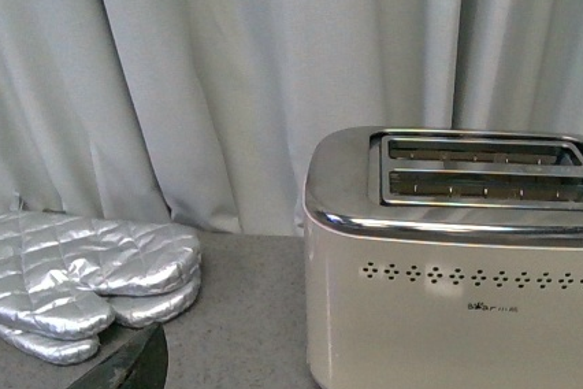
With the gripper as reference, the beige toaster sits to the right.
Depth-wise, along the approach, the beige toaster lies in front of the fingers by 0.196 metres.
